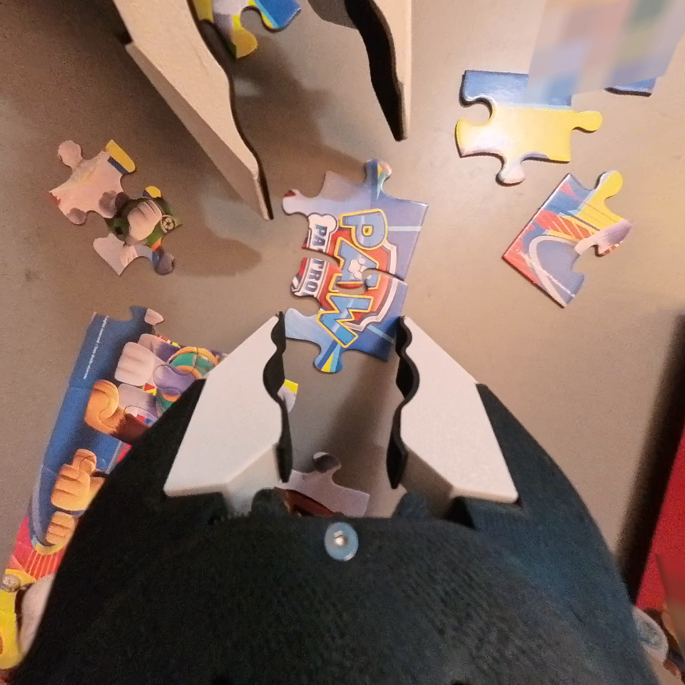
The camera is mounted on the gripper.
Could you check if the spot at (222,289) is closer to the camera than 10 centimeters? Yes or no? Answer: no
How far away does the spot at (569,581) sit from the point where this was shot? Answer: I'd estimate 4.8 centimeters.
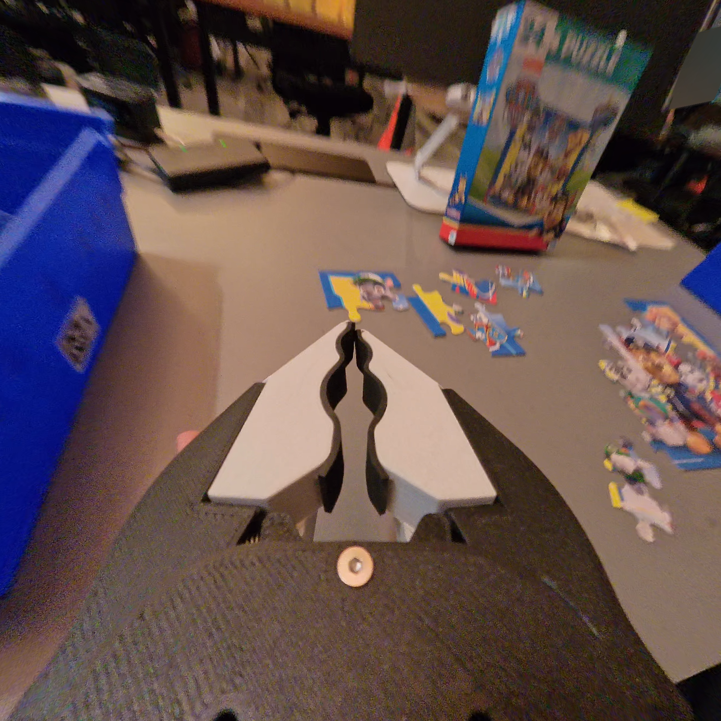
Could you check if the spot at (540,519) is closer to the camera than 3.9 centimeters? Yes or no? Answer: no
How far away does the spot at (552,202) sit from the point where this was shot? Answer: I'd estimate 40.8 centimeters.
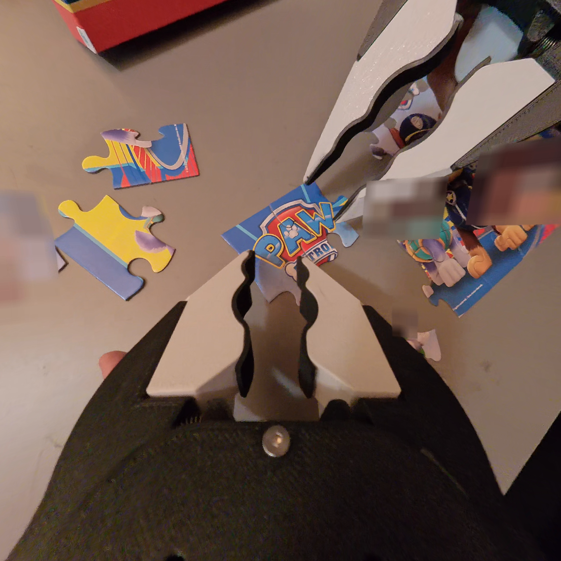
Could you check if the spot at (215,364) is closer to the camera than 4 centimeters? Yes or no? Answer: no
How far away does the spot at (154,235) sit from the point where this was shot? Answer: I'd estimate 15.8 centimeters.
